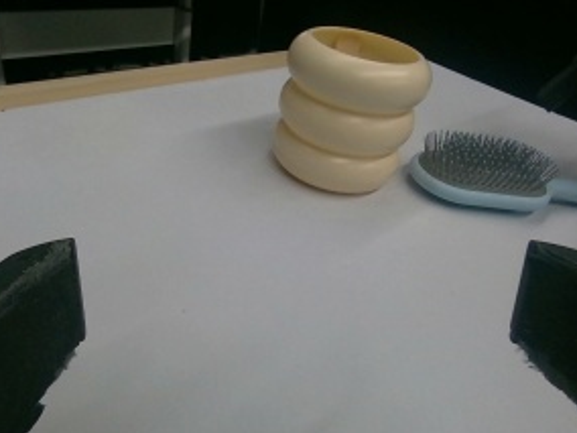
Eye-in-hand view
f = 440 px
The depth at pixel column 291, row 216 is 308 mm.
When pixel column 23, row 5 and pixel column 513, row 389 are compared by distance to the camera, the closer is pixel column 513, row 389.
By my estimate, pixel column 529, row 129 is 541 mm from the camera.
Looking through the camera, pixel column 47, row 66 is about 1555 mm away.
By my estimate, pixel column 297, row 299 is 248 mm from the camera.
The estimated distance from pixel column 47, row 66 to pixel column 513, row 389 is 1774 mm.
